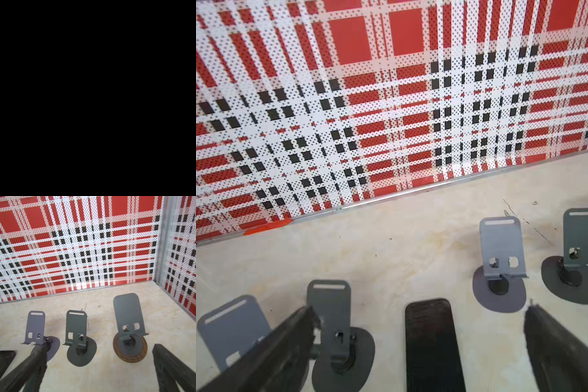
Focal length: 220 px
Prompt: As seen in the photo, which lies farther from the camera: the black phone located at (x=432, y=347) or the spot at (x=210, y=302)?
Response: the spot at (x=210, y=302)

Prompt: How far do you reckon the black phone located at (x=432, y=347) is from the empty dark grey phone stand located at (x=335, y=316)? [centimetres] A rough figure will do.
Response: about 14 centimetres

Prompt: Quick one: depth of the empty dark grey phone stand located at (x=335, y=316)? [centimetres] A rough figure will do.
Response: about 27 centimetres

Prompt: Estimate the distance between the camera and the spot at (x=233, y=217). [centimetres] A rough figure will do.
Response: about 63 centimetres

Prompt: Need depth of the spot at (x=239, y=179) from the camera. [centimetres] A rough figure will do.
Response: about 58 centimetres

